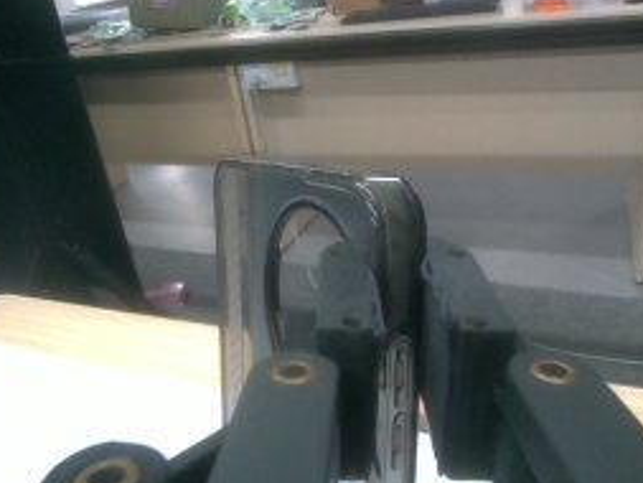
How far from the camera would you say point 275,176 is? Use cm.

Around 14.7 centimetres.

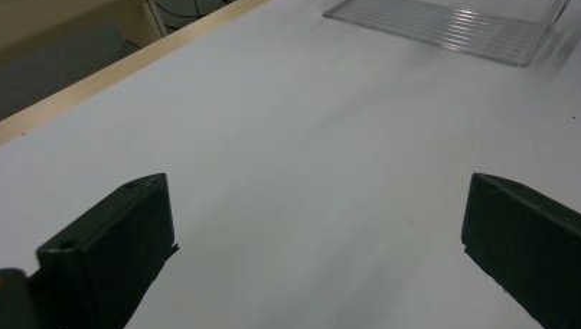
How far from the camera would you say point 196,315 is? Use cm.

Around 18.2 centimetres.

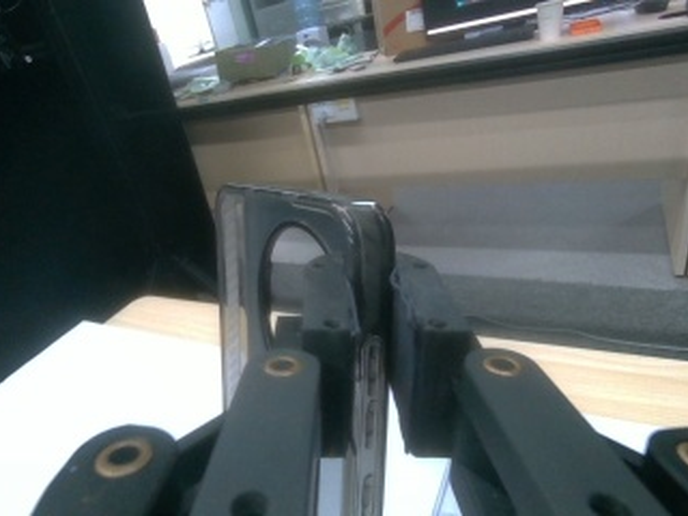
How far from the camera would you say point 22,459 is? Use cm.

Around 43.0 centimetres.

